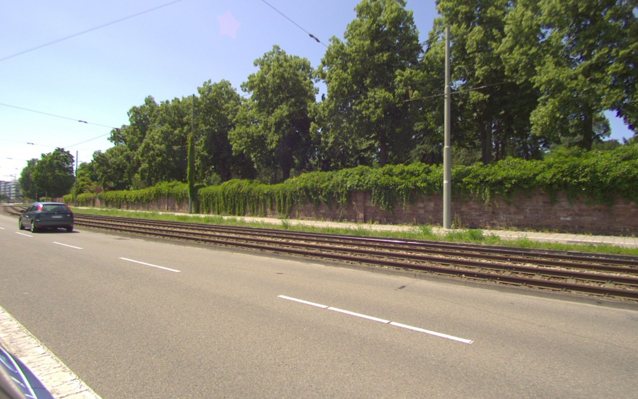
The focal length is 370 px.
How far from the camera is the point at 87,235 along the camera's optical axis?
14251 millimetres

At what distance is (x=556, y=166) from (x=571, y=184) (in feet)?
3.10

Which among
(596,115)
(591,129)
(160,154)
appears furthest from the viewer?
(160,154)

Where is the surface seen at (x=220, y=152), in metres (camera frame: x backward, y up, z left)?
(-41.59, 5.16, 11.22)

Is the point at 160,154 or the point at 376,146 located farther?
the point at 160,154

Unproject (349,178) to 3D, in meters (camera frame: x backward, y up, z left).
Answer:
(-22.57, 1.24, -1.89)

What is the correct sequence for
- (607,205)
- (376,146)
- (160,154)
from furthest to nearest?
(160,154) → (376,146) → (607,205)

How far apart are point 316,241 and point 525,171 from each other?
33.8 ft

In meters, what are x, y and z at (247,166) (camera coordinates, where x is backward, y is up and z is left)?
(-48.82, 4.32, 9.57)

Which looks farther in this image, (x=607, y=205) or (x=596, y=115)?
(x=596, y=115)

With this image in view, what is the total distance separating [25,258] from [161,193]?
1513 inches

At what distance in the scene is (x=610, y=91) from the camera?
16.0 m

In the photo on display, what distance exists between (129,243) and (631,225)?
18.6m

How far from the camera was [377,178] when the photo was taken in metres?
21.3

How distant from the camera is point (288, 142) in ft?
107

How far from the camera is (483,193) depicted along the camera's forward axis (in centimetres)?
1798

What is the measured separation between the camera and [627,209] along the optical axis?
14.8 m

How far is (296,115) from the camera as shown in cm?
3245

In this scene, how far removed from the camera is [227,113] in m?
46.3

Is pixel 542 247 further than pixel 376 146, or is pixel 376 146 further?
pixel 376 146

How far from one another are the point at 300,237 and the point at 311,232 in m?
2.13

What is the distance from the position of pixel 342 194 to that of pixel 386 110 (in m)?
6.45

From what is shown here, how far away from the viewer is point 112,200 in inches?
2334
